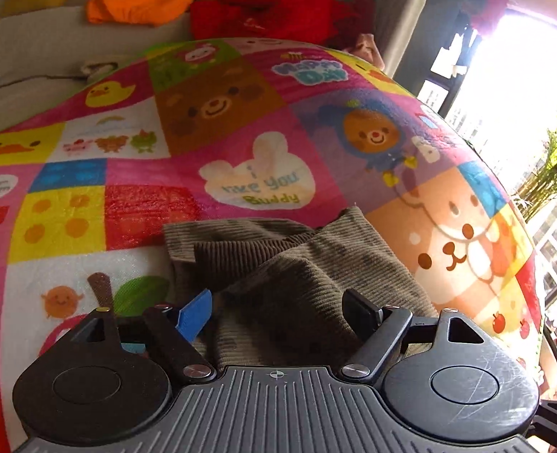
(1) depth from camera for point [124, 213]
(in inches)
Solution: 8.3
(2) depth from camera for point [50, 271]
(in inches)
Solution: 5.6
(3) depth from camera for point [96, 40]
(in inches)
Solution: 21.2
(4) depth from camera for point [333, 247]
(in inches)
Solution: 7.5
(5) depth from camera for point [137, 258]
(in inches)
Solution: 7.3
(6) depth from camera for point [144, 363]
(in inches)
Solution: 2.3
